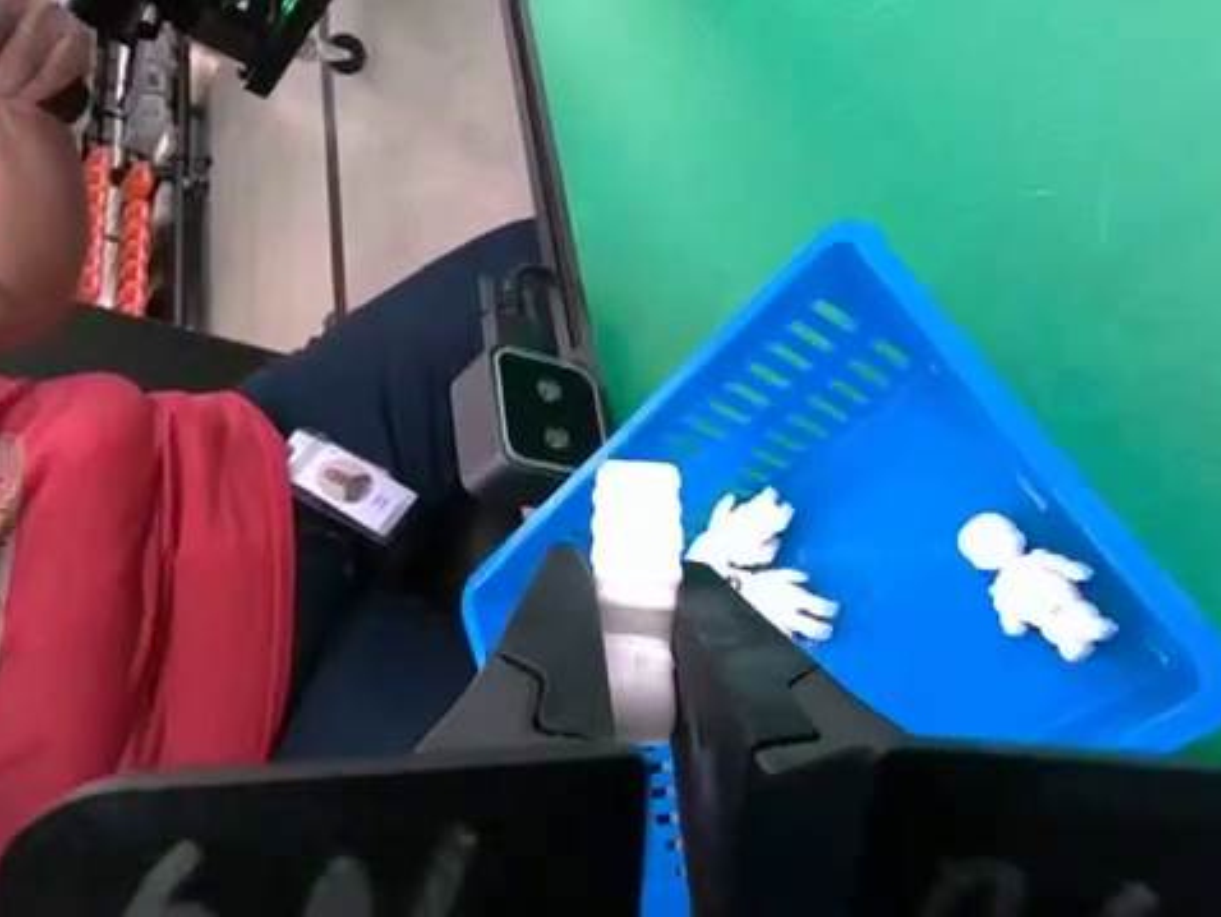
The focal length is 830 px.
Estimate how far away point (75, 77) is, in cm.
49.7
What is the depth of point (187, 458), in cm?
59.1
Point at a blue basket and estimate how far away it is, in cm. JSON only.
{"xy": [839, 404], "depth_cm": 21.7}
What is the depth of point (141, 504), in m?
0.558
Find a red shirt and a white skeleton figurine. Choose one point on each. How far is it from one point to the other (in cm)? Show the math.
Red shirt: pixel (11, 537), depth ~ 51.2 cm
White skeleton figurine: pixel (1038, 598), depth ~ 17.4 cm
Difference across the image ~ 43.8 cm
Depth difference = 51.2 - 17.4 = 33.8 cm
Distance = sqrt(difference across the image**2 + depth difference**2) = sqrt(43.8**2 + 33.8**2) = 55.3 cm
